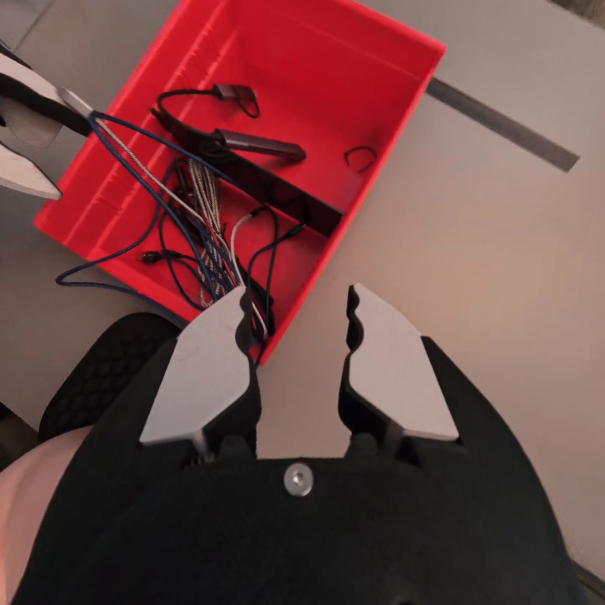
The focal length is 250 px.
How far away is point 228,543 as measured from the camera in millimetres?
42

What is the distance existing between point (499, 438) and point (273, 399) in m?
0.24

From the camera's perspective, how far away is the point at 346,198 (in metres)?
0.29

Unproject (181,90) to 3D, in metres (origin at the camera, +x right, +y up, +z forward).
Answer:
(-0.110, 0.193, 0.231)

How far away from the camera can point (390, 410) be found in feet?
0.22

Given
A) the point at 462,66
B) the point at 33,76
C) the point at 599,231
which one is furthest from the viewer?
the point at 462,66

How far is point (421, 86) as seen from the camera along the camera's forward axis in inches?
7.69

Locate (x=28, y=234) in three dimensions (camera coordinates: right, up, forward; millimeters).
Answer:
(-332, 82, 307)

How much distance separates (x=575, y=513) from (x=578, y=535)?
0.98 inches

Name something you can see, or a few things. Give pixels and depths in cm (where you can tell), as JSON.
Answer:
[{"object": "red bin", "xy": [327, 65], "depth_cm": 25.0}, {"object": "hub", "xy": [262, 145], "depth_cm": 24.9}, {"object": "cables", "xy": [209, 235]}]

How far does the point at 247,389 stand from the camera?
7.3 cm

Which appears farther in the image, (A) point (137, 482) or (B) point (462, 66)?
(B) point (462, 66)

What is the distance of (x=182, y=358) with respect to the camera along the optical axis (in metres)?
0.08

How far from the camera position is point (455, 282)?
281 millimetres

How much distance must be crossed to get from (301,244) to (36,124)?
0.25 m

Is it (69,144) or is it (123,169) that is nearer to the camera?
(123,169)

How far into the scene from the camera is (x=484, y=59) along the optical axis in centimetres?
30.4

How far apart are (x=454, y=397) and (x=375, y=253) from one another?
236 mm
